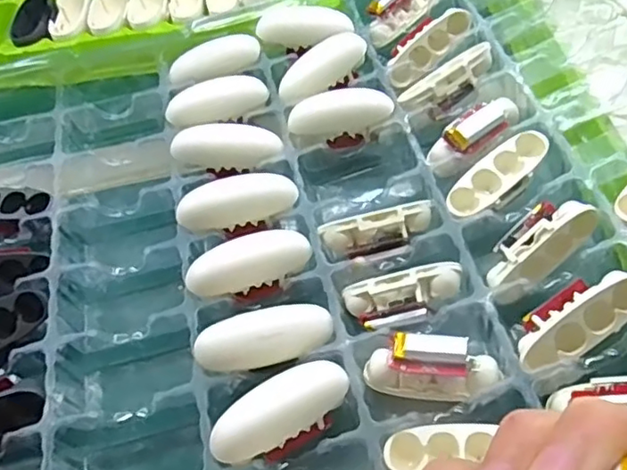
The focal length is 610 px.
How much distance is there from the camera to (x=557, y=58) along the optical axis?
15.19 inches

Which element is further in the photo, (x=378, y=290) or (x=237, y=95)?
(x=237, y=95)

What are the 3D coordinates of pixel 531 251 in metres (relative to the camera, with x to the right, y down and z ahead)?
(0.107, 0.008, 0.292)

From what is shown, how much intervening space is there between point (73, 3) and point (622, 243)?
46.9 centimetres

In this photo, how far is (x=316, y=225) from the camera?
0.338m

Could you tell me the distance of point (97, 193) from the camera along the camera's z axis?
0.413m

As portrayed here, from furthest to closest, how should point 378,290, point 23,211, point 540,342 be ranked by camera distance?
point 23,211, point 378,290, point 540,342

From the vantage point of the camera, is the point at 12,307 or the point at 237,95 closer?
the point at 12,307

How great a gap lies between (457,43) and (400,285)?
184mm

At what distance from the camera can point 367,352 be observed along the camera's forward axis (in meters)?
0.293

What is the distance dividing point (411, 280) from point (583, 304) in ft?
0.266

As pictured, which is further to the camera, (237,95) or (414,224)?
(237,95)

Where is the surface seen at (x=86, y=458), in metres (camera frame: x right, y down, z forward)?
(-0.110, 0.109, 0.303)

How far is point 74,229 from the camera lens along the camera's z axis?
38.2cm

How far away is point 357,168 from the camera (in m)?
0.384

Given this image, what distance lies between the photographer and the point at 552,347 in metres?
0.269

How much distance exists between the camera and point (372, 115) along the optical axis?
369 millimetres

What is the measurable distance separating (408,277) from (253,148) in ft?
0.440

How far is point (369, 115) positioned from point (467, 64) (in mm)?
68

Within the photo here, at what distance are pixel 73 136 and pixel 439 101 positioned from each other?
256mm

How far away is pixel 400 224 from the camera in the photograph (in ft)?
1.087

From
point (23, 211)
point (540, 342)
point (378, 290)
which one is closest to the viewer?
point (540, 342)

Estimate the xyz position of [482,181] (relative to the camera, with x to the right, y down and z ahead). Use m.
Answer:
(0.094, -0.030, 0.331)
